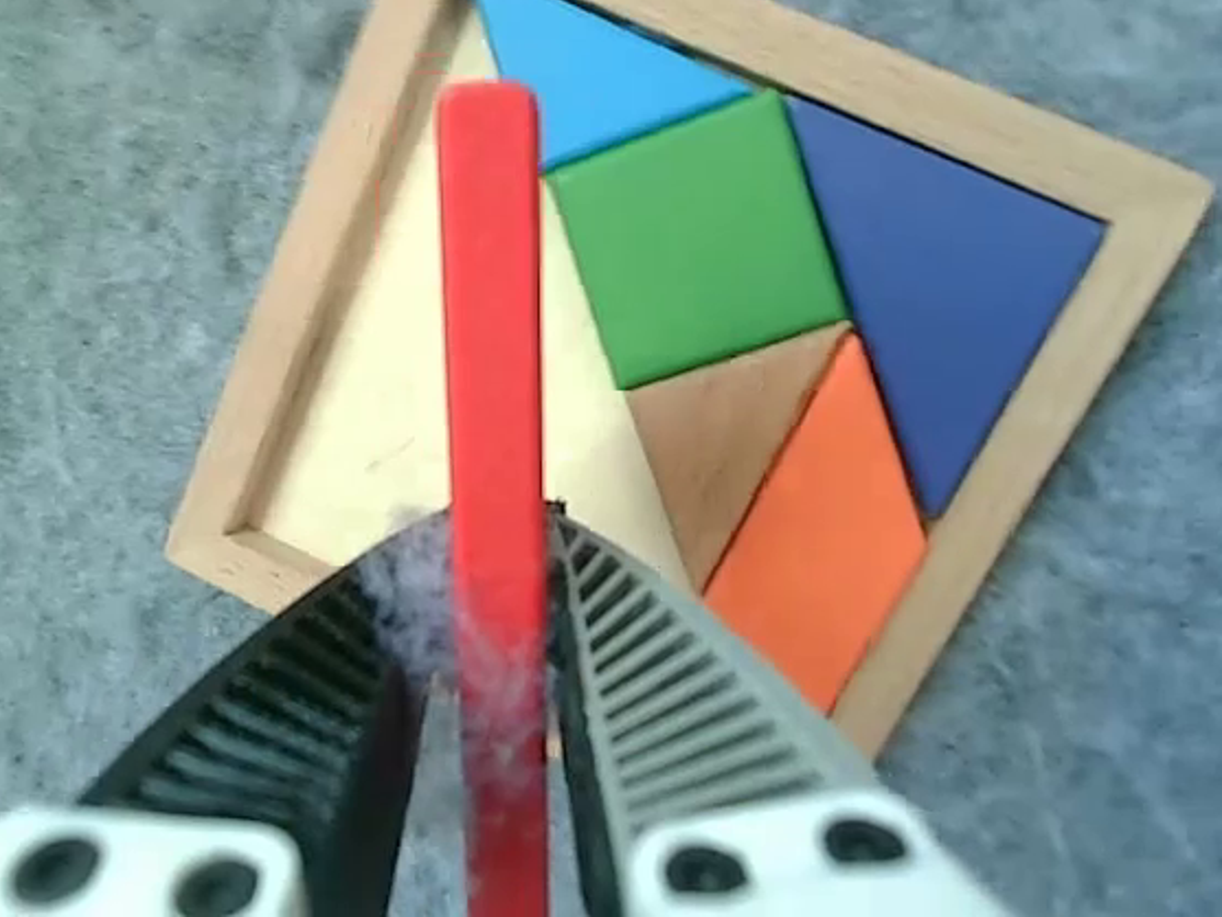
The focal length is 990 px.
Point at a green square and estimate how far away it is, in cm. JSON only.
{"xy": [696, 240], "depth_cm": 13.9}
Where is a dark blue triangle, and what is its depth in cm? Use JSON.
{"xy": [959, 281], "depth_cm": 13.5}
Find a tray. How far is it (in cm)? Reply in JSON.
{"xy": [804, 62], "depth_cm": 13.1}
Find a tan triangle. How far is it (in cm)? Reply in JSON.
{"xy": [727, 444], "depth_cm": 14.3}
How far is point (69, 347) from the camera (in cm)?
17.8
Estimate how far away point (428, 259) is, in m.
0.16
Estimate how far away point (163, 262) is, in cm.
17.2
